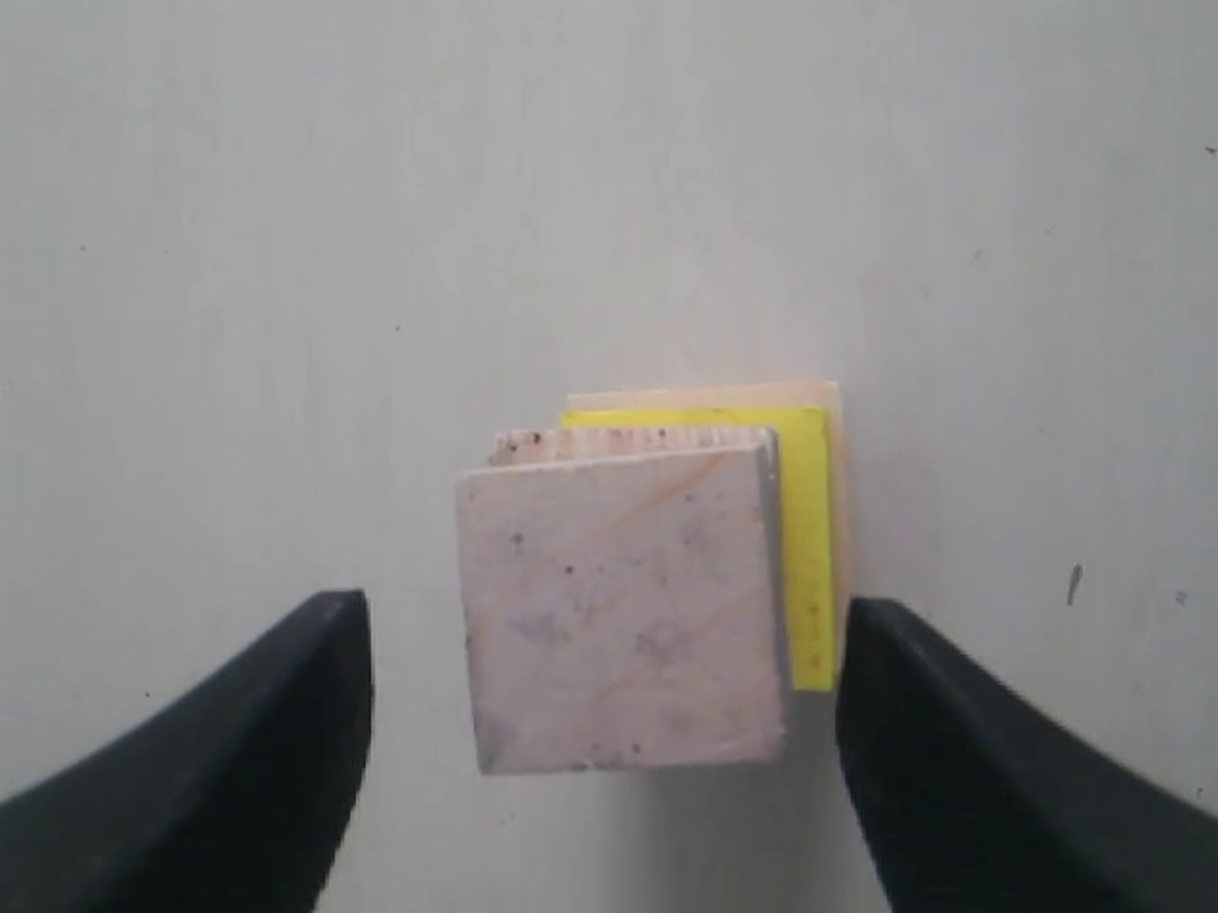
Q1. How wide must the gripper open to fit around the top cube at pixel 627,609? Reply in plain English.
A1. About 4.1 cm, judging by the image.

Q2. Looking at this photo, is the top cube at pixel 627,609 or the yellow cube at pixel 813,552 farther from where the picture was taken? Reply in plain English.
A2. Farther: the yellow cube

Q3. Distance, the yellow cube at pixel 813,552 to the top cube at pixel 627,609? Reply in plain English.
A3. It's about 9.1 cm.

